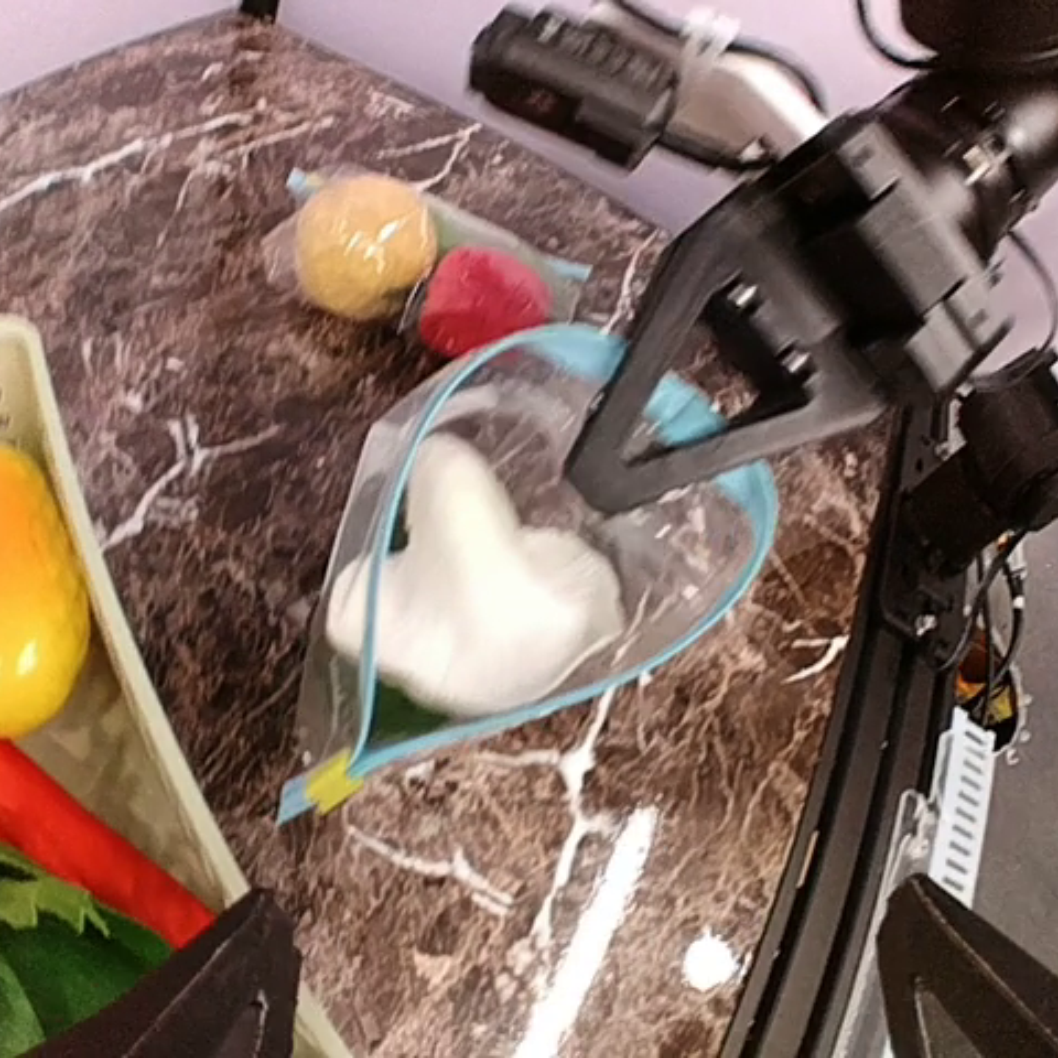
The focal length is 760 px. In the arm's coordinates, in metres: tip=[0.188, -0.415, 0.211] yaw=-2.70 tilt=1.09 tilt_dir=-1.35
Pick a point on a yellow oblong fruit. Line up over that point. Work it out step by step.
Yellow oblong fruit: at (3, 578)
Where the gripper would land: (385, 972)
Offset right in the image ≈ -0.154 m
Offset up in the image ≈ 0.096 m
Image right, in the arm's axes = (cos(yaw), sin(yaw)) = (cos(-2.70), sin(-2.70)) = (-0.904, -0.427)
Image up, in the arm's axes = (-sin(yaw), cos(yaw)) = (0.427, -0.904)
Move = offset right * image right + offset up * image up = -0.154 * (-0.904, -0.427) + 0.096 * (0.427, -0.904) = (0.180, -0.021) m
Target = tip + move = (0.188, -0.415) + (0.180, -0.021) = (0.368, -0.436) m
Distance to move = sqrt(0.180^2 + (-0.021)^2) = 0.181 m
Lined up before moving (within 0.02 m)? 0.181 >= 0.02, so no
